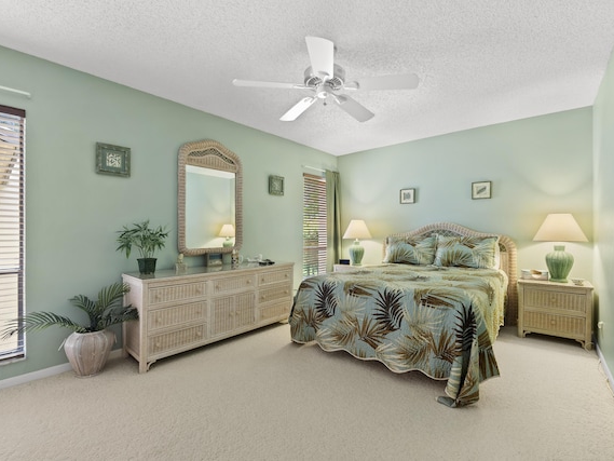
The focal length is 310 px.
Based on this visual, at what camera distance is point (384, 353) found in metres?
2.62

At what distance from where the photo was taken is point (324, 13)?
2.04 metres

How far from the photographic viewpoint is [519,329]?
352 centimetres

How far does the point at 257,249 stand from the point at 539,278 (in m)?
3.50

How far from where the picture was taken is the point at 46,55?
2.55 metres

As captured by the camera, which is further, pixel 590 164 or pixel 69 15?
pixel 590 164

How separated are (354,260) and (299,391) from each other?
2.99 metres

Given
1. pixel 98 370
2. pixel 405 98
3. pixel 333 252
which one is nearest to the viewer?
pixel 98 370

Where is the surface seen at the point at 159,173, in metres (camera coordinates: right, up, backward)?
(-1.60, 0.62, -3.31)

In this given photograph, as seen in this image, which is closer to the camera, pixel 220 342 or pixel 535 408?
pixel 535 408

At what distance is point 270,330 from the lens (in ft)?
12.4

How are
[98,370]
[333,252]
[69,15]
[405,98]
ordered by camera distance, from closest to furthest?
[69,15]
[98,370]
[405,98]
[333,252]

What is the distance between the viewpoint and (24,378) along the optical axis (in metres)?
2.47

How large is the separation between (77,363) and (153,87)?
2620mm

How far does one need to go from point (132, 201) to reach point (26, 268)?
39.5 inches

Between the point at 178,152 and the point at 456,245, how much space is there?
362cm

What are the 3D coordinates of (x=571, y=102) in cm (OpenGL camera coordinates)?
(300, 146, -351)

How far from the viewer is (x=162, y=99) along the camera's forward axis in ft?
11.0

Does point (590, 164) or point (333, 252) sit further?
point (333, 252)

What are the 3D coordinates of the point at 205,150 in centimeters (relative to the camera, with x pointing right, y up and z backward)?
(-122, 96, -370)

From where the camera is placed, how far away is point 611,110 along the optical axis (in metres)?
2.56

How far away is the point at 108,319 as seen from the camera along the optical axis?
8.87 ft

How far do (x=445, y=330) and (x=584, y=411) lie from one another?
38.4 inches
